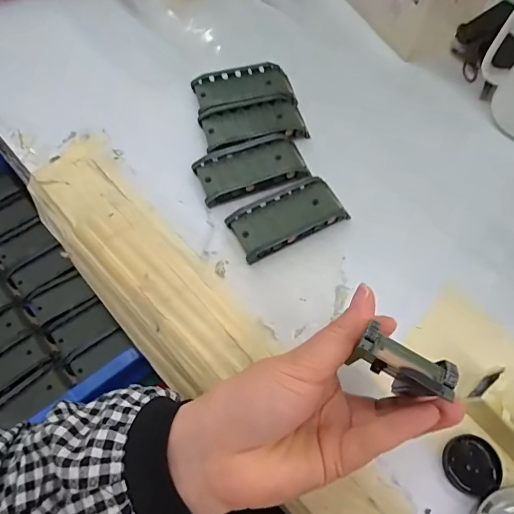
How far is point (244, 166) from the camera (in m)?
0.35
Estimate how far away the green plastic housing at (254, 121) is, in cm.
37.5
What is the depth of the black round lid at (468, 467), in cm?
26.4
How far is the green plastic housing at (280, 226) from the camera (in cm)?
33.5
